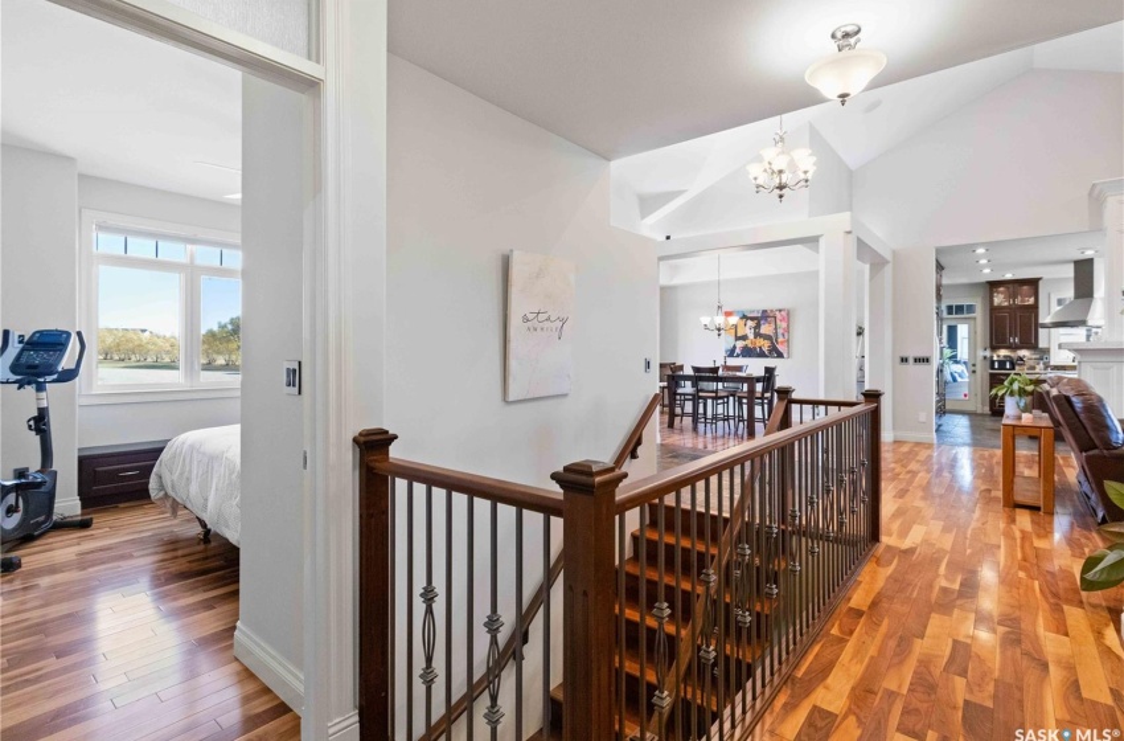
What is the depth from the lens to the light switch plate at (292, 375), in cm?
197.0
